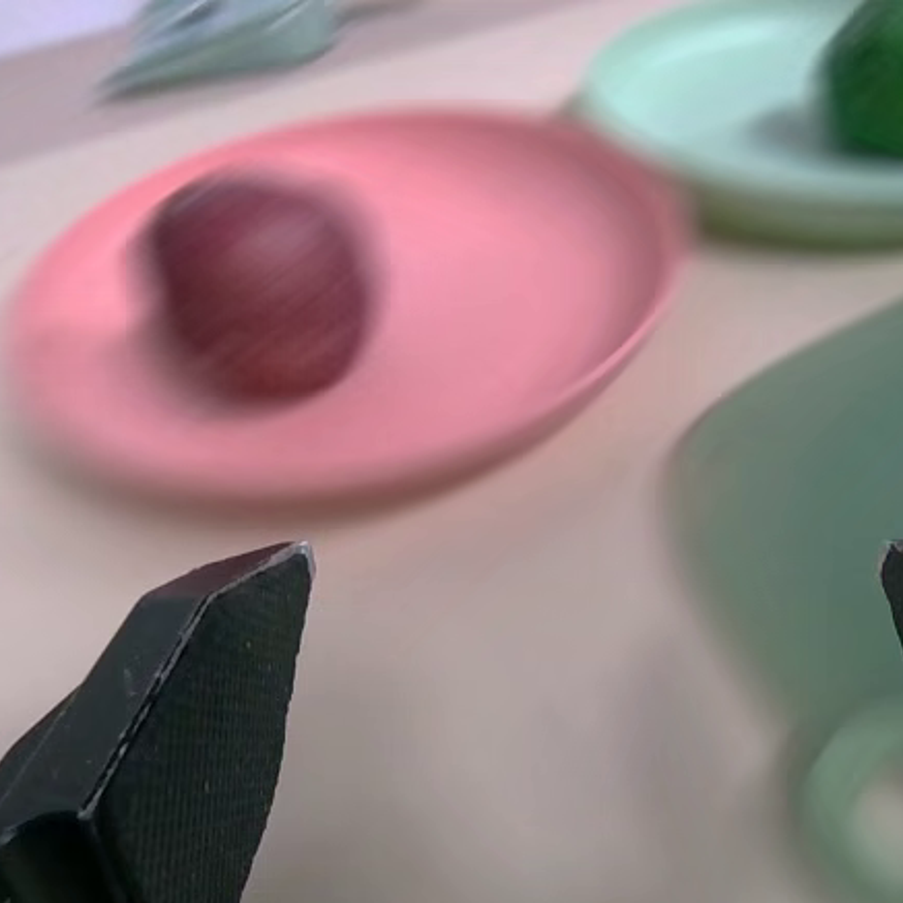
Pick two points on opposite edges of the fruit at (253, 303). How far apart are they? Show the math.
Physical size ≈ 5.9 cm
Endpoints: (253, 174), (253, 403)
Size in pixels = 403 − 174 = 229 px
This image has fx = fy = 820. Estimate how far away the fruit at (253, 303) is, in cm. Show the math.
Distance = focal length × physical size / size in pixels = 820 × 5.9 / 229 = 21.1 cm
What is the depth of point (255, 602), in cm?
8.4
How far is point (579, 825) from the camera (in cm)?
13.9
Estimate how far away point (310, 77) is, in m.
0.420
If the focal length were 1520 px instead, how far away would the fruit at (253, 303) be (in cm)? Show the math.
Distance = focal length × physical size / size in pixels = 1520 × 5.9 / 229 = 39.2 cm
